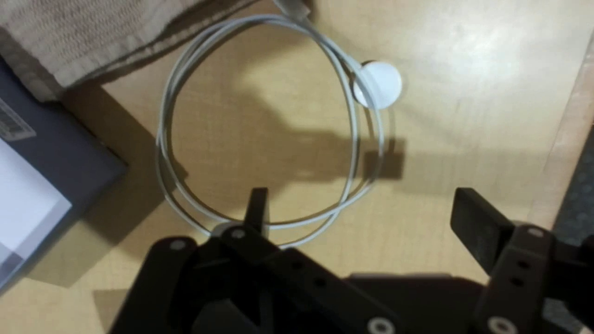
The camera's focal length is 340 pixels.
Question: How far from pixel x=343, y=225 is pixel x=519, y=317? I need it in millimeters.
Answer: 173 millimeters.

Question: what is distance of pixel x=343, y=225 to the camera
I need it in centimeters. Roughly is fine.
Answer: 24 centimeters.

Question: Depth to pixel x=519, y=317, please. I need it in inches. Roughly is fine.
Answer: 3 inches.

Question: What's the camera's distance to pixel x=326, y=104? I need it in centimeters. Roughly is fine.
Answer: 21 centimeters.

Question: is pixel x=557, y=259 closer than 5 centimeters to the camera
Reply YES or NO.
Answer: NO.

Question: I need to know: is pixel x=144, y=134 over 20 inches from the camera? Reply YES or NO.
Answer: NO.

